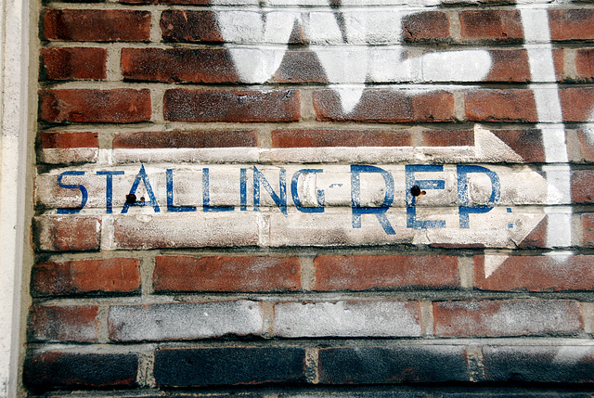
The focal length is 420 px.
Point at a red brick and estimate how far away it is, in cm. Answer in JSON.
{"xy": [506, 318], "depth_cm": 57.8}
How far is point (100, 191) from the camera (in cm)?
58.1
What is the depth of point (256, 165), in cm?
58.9
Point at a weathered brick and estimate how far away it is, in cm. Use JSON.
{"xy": [185, 321], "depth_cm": 57.5}
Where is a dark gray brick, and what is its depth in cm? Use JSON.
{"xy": [392, 364], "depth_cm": 57.5}
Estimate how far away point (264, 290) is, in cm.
57.9
